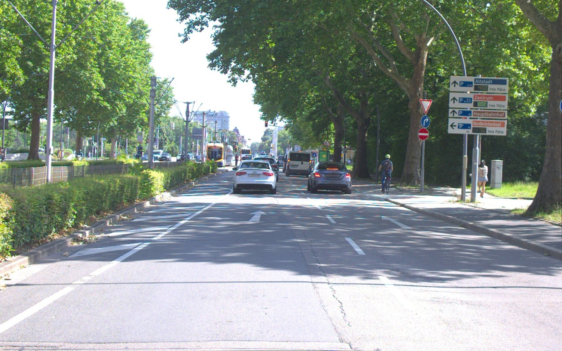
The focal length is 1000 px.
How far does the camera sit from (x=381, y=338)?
915 centimetres

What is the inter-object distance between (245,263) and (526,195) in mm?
34124

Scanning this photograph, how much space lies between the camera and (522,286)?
13.9 metres

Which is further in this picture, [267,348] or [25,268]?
[25,268]

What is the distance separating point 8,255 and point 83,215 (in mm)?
6645

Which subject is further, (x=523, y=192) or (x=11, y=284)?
(x=523, y=192)

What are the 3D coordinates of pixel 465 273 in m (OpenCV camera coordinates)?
(2.82, 1.53, 15.18)

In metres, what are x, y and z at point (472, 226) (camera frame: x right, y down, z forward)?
(4.92, 1.39, 25.54)

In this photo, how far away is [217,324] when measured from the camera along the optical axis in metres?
9.58

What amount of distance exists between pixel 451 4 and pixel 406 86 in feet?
29.4

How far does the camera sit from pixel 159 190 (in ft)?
110

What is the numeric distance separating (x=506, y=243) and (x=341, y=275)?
8.96 metres

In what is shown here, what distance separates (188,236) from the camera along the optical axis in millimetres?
20482

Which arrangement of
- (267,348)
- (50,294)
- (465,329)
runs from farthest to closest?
(50,294) → (465,329) → (267,348)

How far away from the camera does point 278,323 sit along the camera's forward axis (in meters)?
9.75

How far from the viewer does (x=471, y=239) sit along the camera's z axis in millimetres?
22712

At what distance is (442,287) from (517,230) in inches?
448

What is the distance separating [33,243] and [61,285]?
2.80 meters

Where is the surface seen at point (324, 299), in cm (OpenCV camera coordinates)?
(52, 145, 1146)

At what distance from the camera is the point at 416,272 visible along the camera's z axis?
49.3 feet

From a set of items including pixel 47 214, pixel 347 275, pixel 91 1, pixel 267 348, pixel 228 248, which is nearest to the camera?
pixel 267 348

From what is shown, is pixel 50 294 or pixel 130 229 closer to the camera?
pixel 50 294

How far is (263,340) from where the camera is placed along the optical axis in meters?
8.83
